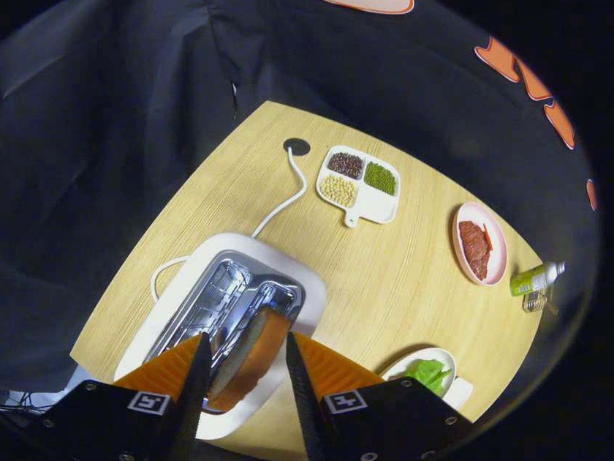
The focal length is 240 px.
**distance from the surface at (x=142, y=75) to the surface at (x=374, y=157)? (in centimeters)**
66.5 cm

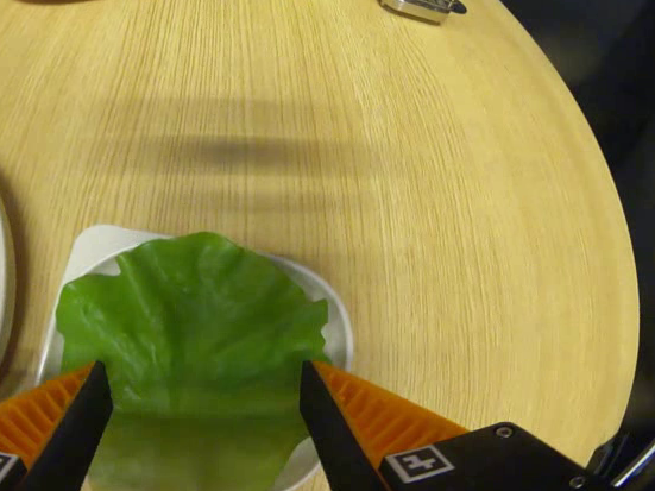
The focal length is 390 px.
**distance from the surface at (x=472, y=385) to the surface at (x=411, y=423)? (in centimeters)**
12.6 cm

